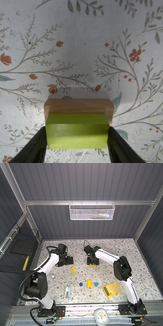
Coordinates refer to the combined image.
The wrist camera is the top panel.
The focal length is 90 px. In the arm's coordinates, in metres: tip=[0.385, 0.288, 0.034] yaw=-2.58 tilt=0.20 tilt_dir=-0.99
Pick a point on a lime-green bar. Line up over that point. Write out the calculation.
Lime-green bar: pixel (76, 135)
Spot straight below the gripper: (76, 131)
Offset right in the image ≈ -0.001 m
Offset up in the image ≈ 0.003 m
Image right, in the arm's axes = (cos(yaw), sin(yaw)) = (cos(-2.58), sin(-2.58)) = (-0.846, -0.533)
Image up, in the arm's axes = (-sin(yaw), cos(yaw)) = (0.533, -0.846)
Move = offset right × image right + offset up × image up = -0.001 × (-0.846, -0.533) + 0.003 × (0.533, -0.846) = (0.002, -0.002) m
New position = tip + move = (0.385, 0.288) + (0.002, -0.002) = (0.387, 0.286) m
Length of the move = √(0.002² + (-0.002)²) = 0.003 m
Already lined up (within 0.02 m)? 0.003 < 0.02, so yes
